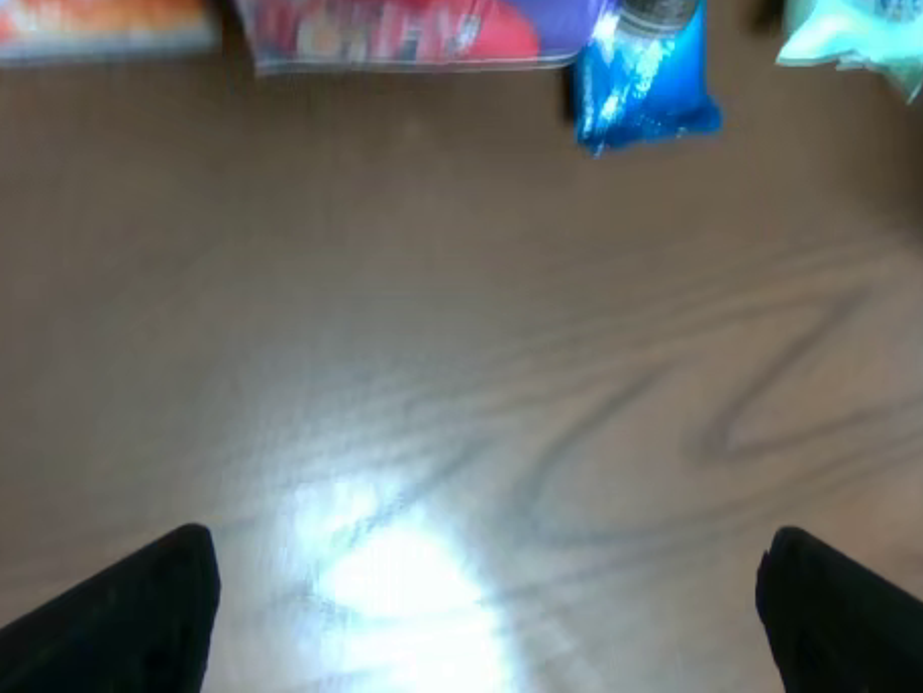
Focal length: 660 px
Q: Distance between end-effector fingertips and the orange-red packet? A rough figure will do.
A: Roughly 0.21 m
